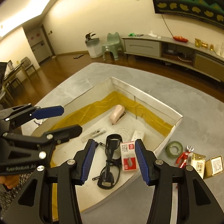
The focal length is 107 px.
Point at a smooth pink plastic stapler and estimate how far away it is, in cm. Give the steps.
Position in the image: (117, 113)
Endpoints: (112, 124), (122, 105)
Size in the image = √((122 − 112)² + (124 − 105)²) = 21 px
Physical size ≈ 6.4 cm
Depth = focal length × physical size ÷ size in the image = 107 × 6.4 ÷ 21 = 32.6 cm
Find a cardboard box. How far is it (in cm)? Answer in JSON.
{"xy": [160, 107], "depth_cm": 19.6}
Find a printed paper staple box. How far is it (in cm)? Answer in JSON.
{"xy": [129, 158], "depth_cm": 22.5}
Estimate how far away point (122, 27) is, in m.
1.434
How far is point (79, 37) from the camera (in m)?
2.245
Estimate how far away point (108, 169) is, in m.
0.219
